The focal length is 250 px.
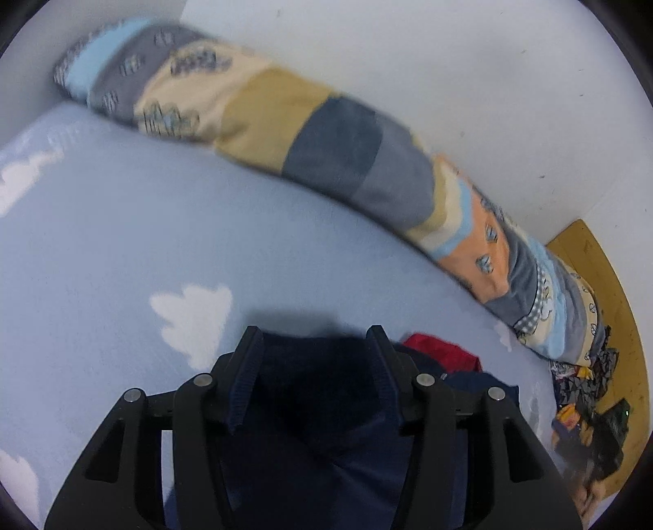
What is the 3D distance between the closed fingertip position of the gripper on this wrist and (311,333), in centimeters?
12.4

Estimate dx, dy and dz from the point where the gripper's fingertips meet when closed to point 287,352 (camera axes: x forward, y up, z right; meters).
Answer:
(0.070, -0.034, -0.023)

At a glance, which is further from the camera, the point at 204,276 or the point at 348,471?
the point at 204,276

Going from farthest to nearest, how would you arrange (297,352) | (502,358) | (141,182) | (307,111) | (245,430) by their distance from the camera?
1. (502,358)
2. (307,111)
3. (141,182)
4. (297,352)
5. (245,430)

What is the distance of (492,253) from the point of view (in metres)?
0.422

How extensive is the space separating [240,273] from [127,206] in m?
0.163

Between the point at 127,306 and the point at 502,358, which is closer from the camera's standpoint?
the point at 127,306

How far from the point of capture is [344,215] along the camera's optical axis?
0.397 m

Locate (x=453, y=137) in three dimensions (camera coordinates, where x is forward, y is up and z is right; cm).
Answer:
(71.6, 46.8, 48.9)

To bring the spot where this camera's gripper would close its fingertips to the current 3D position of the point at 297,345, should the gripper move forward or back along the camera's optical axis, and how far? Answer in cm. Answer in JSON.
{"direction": "forward", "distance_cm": 7.6}

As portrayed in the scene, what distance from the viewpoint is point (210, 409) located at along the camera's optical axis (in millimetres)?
66

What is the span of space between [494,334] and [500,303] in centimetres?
7.9

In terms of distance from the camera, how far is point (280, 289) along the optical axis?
0.265 metres

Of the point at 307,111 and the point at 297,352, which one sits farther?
the point at 307,111

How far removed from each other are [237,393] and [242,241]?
22.2 cm

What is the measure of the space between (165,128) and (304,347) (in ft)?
1.310

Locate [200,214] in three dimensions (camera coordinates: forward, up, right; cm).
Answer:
(27.3, 6.4, -13.6)

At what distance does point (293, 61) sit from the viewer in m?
0.603

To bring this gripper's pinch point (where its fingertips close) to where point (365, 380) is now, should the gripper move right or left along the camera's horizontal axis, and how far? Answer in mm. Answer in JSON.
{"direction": "right", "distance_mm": 43}

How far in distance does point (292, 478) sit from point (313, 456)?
0.026 m

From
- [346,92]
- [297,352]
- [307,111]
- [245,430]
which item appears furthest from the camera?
[346,92]

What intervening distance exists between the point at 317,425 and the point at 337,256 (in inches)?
8.50

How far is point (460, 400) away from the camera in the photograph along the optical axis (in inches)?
2.72

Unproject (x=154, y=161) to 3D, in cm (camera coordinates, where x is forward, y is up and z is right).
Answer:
(28.4, 15.3, -23.1)

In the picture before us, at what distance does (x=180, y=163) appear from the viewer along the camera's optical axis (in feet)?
1.000

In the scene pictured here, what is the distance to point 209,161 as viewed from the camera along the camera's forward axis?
333mm

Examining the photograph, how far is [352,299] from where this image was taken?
304mm
